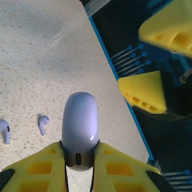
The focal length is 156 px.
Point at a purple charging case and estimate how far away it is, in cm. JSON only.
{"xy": [79, 116], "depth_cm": 8.1}
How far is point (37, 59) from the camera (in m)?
0.320
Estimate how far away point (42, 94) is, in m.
0.295
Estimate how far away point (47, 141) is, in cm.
26.1
